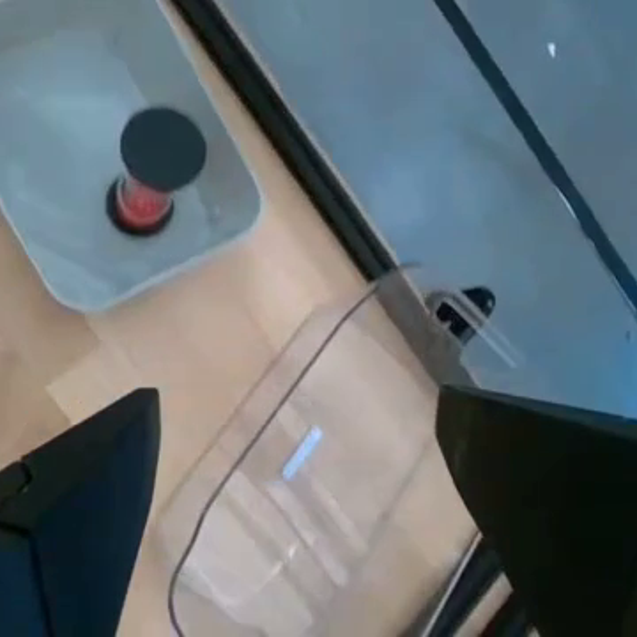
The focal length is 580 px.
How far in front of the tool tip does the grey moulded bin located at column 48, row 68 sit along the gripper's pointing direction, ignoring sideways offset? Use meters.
0.329 meters.
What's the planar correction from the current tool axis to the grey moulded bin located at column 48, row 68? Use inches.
Left: 6.0 inches; up: 3.1 inches.
